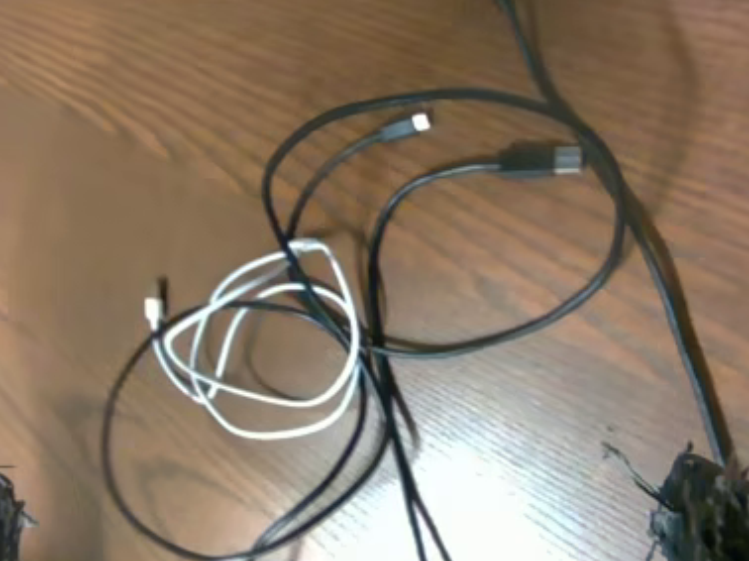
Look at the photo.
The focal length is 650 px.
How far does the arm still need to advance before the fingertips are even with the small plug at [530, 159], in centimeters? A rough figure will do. 25 cm
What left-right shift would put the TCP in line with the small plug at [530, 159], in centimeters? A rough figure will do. Right by 11 cm
